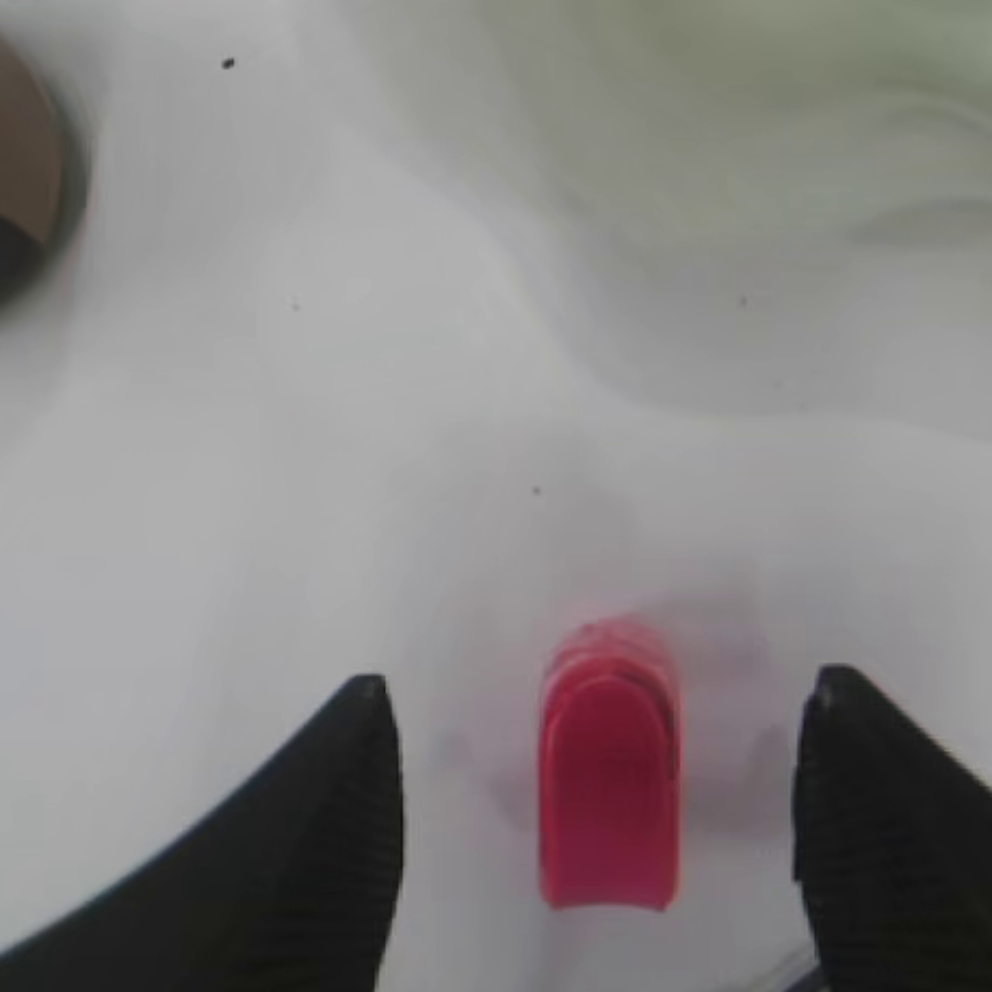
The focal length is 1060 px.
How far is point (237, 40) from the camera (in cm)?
17.9
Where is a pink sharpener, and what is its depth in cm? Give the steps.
Position in the image: (611, 789)
Edges: (538, 764), (681, 764)
Size in pixels = 681 - 538 = 143 px
Physical size ≈ 1.9 cm
Distance from the camera = focal length * physical size / size in pixels = 1060 * 1.9 / 143 = 14.1 cm
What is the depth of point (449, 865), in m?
0.173
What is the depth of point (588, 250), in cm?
17.5
